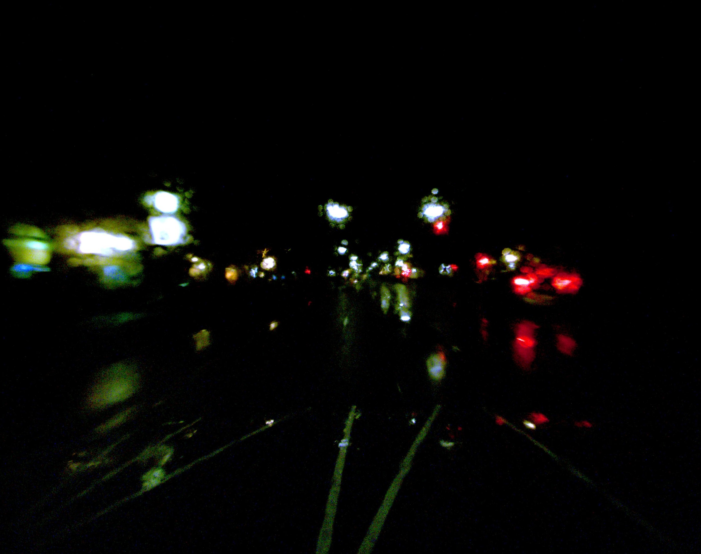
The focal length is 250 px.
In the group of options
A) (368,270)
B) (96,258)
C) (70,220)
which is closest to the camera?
(70,220)

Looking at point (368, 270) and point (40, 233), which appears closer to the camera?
point (40, 233)

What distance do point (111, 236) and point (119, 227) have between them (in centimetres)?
71

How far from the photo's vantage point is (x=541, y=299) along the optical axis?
9.42m

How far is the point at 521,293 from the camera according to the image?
32.3 feet

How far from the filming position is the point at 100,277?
38.8 feet

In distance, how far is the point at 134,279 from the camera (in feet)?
44.5

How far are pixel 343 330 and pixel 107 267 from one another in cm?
1481

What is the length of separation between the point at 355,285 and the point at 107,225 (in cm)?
2791

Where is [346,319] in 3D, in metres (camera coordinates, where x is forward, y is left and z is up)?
(10.09, 0.14, -1.71)

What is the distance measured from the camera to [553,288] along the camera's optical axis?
30.7 feet

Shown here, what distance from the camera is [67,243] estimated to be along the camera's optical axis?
1068 cm

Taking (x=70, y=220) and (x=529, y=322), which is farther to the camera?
(x=70, y=220)

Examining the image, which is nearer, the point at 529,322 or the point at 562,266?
the point at 529,322

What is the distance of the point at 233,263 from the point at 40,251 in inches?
457

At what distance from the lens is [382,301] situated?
15922mm

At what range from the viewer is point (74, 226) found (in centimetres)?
1093

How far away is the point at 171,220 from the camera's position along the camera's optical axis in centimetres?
1032

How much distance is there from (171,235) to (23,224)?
4.67 meters

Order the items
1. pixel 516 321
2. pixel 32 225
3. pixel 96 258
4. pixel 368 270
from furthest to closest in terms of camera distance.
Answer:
pixel 368 270 → pixel 96 258 → pixel 32 225 → pixel 516 321

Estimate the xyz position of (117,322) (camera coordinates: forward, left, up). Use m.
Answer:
(9.74, 8.79, -1.72)

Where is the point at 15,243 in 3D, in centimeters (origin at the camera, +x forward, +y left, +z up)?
(940, 1204, 122)

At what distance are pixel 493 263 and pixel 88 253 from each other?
71286mm
